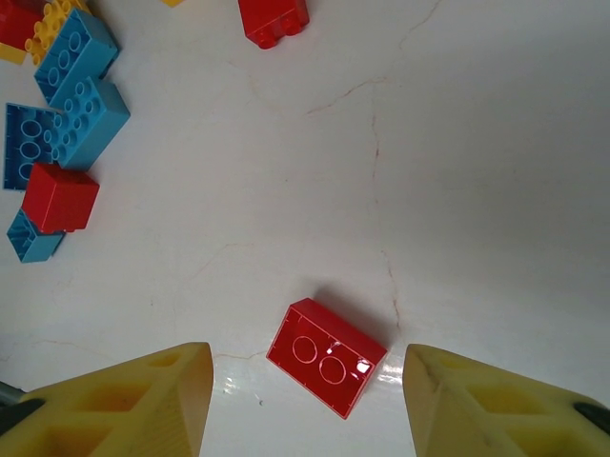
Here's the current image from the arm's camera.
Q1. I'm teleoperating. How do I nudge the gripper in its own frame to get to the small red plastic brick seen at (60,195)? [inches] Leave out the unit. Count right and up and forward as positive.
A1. (-6.8, -0.9, +6.7)

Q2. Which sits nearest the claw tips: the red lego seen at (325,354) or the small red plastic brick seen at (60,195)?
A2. red lego

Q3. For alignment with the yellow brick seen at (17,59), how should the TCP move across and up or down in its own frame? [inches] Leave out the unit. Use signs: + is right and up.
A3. (-9.9, +2.3)

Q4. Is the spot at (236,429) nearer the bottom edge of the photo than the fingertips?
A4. yes

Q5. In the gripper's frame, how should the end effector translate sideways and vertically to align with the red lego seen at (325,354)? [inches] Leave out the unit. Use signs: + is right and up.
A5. (+0.3, -2.2)

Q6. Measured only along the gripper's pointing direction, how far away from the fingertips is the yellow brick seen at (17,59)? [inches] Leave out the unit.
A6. 11.0

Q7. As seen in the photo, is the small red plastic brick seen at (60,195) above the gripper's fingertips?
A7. yes

